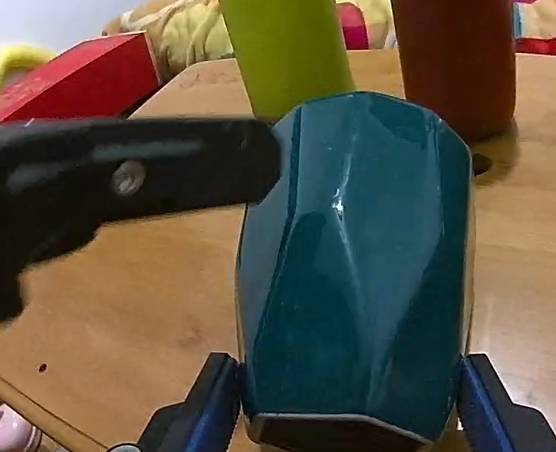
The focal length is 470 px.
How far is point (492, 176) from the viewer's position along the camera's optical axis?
0.206 m

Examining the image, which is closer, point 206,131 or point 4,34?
point 206,131

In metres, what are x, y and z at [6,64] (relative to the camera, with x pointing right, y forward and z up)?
(-0.817, 1.177, 0.474)

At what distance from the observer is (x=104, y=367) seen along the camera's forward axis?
0.188m

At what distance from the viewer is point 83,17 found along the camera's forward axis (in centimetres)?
144.4

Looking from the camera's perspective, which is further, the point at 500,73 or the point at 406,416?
the point at 500,73

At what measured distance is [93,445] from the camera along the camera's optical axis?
0.524 ft

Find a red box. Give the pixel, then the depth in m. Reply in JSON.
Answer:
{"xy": [78, 85], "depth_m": 0.559}

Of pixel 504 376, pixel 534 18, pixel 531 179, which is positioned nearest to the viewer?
pixel 504 376

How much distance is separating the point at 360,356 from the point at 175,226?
0.561ft

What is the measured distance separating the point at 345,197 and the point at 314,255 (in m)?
0.015

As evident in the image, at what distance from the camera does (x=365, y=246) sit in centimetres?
10.1

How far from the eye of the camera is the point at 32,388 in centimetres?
19.0

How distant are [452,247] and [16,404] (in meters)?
0.200

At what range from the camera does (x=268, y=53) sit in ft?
0.815

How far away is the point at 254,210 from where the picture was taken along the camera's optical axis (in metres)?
0.127

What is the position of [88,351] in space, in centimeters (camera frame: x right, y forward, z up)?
(-8.7, 19.7, -5.5)

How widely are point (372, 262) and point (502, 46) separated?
0.159m

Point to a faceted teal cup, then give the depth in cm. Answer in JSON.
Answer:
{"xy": [354, 269], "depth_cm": 9.9}
